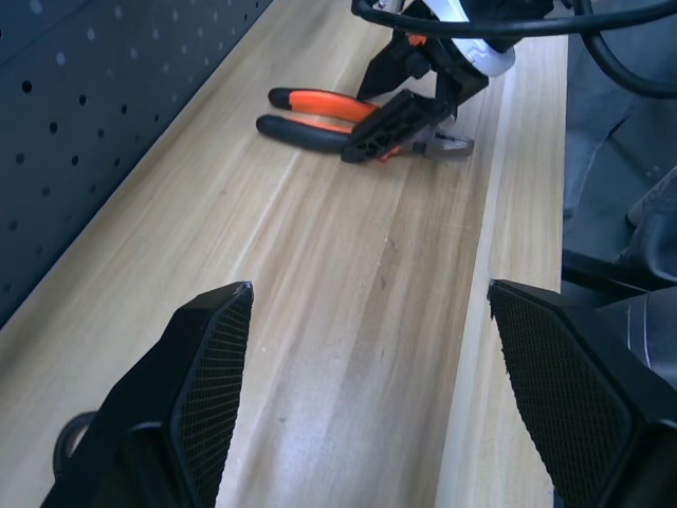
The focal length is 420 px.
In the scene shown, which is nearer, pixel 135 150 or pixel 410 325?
pixel 410 325

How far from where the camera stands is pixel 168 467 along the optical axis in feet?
0.199

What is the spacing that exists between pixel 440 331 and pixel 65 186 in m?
0.225

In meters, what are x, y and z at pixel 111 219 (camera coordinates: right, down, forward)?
(-0.140, -0.023, 0.257)

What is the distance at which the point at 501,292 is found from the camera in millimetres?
101

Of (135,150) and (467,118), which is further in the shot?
(467,118)

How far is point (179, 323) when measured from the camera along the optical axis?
0.078 m

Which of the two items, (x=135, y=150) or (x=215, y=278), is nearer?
(x=215, y=278)

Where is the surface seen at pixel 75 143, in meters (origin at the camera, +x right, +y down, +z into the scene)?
(-0.145, -0.062, 0.228)

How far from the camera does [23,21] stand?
18.0 cm

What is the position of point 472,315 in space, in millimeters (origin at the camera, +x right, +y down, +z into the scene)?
(78, 35, 242)

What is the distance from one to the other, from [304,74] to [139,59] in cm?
13.6

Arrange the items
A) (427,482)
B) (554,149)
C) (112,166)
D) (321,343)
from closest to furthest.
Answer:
(427,482) → (321,343) → (112,166) → (554,149)

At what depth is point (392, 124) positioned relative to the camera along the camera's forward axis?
0.848ft

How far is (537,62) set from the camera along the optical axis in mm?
386

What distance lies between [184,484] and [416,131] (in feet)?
0.779

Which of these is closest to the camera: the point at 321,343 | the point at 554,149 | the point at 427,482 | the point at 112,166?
the point at 427,482

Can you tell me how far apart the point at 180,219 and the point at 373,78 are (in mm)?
175

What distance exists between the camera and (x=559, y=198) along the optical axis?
0.974 feet

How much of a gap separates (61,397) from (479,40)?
0.917ft

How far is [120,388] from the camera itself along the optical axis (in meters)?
0.064

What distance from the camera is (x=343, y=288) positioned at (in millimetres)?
245

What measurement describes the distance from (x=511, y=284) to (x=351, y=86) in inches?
11.31
